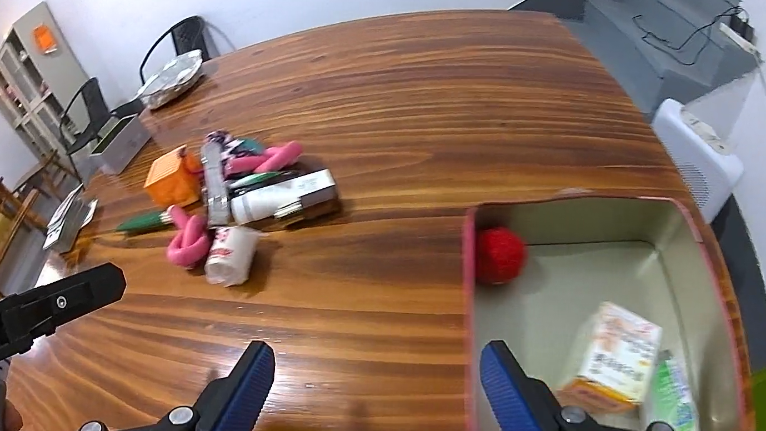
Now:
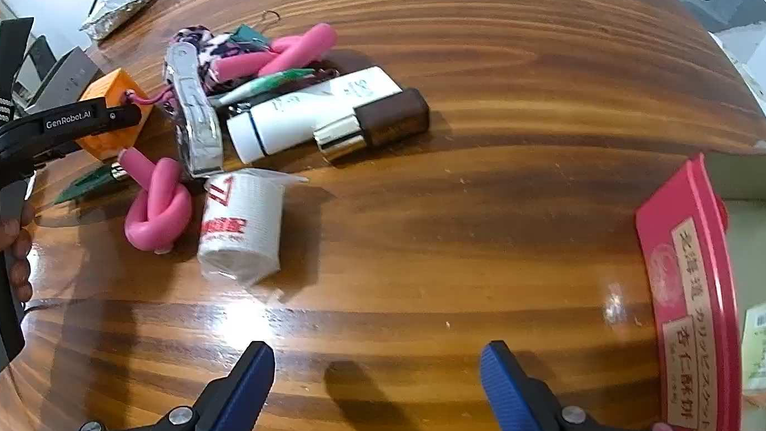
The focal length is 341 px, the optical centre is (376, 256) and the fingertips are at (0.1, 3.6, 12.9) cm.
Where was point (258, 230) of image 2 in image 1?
[237, 257]
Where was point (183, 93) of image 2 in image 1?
[209, 178]
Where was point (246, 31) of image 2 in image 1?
[250, 142]
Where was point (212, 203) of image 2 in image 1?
[216, 241]
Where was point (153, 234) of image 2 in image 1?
[183, 256]
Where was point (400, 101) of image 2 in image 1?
[324, 194]
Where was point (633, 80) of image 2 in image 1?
[511, 163]
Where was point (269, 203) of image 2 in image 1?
[246, 244]
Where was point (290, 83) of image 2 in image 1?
[271, 179]
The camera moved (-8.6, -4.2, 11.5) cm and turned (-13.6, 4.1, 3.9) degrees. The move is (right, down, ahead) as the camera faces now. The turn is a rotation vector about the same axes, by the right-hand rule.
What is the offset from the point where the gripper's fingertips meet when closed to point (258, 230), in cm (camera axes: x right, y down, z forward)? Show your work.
In image 1: (237, 257)
Lens distortion: too large to triangulate
Depth ≈ 13.7 cm
Right of the camera ≈ -4.9 cm
Down from the camera ≈ -1.1 cm
From the fingertips = (right, down, depth) − fingertips = (-4.9, -1.1, 13.7) − (0.1, 3.6, 12.9) = (-5.0, -4.7, 0.8) cm
Between the fingers? no
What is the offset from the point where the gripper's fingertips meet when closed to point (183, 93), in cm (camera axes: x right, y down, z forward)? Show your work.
In image 1: (209, 178)
Lens distortion: too large to triangulate
Depth ≈ 16.8 cm
Right of the camera ≈ -11.8 cm
Down from the camera ≈ -10.0 cm
From the fingertips = (right, down, depth) − fingertips = (-11.8, -10.0, 16.8) − (0.1, 3.6, 12.9) = (-11.9, -13.6, 3.9) cm
Between the fingers? no
